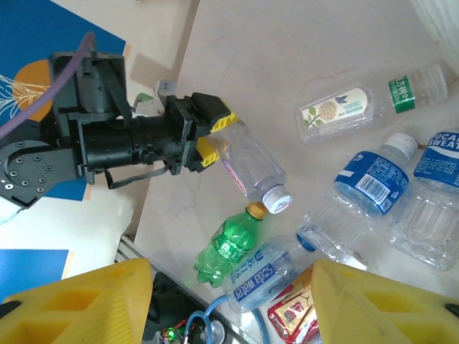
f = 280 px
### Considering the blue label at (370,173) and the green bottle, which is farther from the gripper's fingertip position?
the green bottle

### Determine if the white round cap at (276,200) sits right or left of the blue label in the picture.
left

